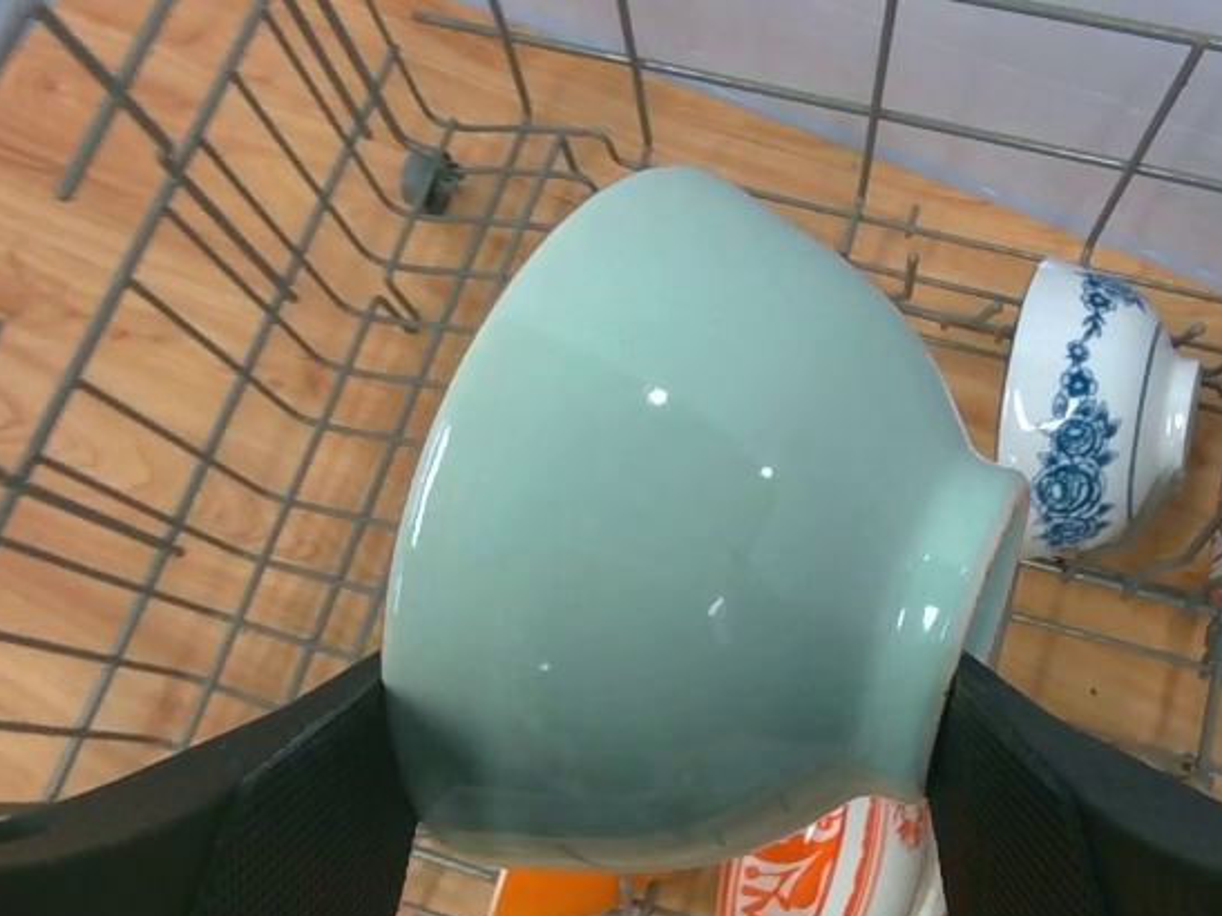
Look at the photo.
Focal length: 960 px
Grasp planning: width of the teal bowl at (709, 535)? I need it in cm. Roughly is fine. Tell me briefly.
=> Edge to edge, the teal bowl at (709, 535) spans 7 cm.
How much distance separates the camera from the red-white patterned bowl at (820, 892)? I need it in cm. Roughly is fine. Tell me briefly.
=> The depth of the red-white patterned bowl at (820, 892) is 30 cm.
